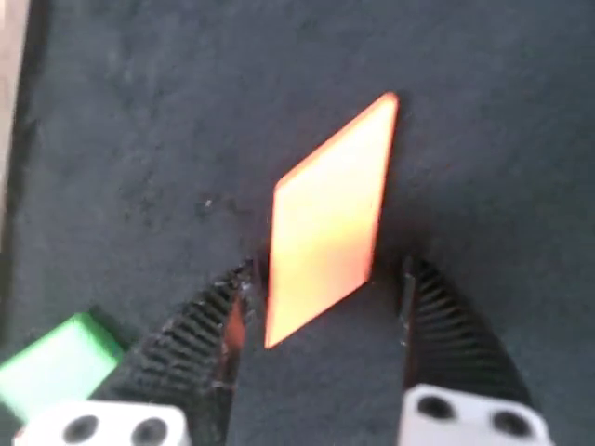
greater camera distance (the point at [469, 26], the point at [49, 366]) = the point at [49, 366]
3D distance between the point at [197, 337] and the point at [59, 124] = 6.0 centimeters
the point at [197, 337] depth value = 9.6 centimeters
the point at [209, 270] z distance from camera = 11.7 centimeters
